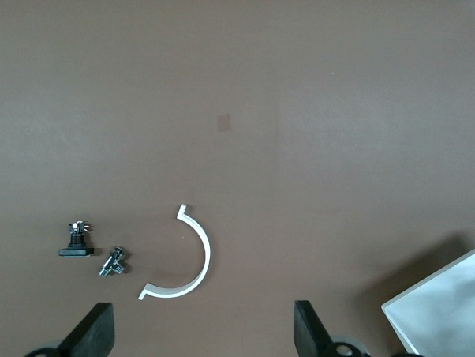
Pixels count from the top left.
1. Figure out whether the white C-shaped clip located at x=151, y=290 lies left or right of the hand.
left
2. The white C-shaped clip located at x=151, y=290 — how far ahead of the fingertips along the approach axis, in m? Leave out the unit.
0.395
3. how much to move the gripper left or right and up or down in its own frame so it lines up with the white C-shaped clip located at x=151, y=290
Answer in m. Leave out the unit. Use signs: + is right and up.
[-0.127, -0.155]
